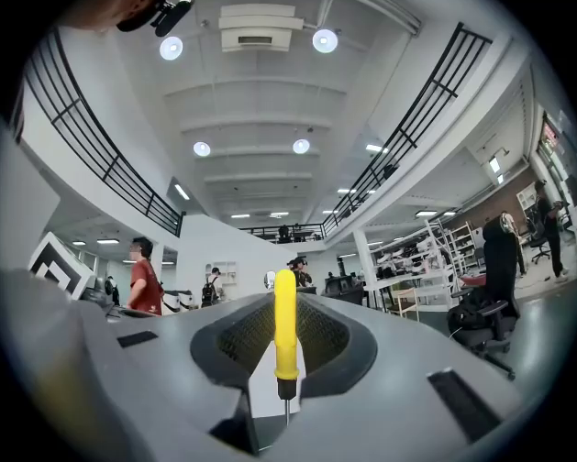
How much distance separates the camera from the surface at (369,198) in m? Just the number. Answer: 3.13
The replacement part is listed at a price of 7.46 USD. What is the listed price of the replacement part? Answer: The listed price of the replacement part is 7.46 USD.
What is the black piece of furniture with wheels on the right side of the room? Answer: An office chair
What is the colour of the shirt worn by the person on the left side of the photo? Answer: Red
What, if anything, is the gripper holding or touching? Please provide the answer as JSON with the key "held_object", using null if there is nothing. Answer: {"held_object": "screwdriver"}
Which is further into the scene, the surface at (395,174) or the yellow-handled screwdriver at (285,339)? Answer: surface at (395,174)
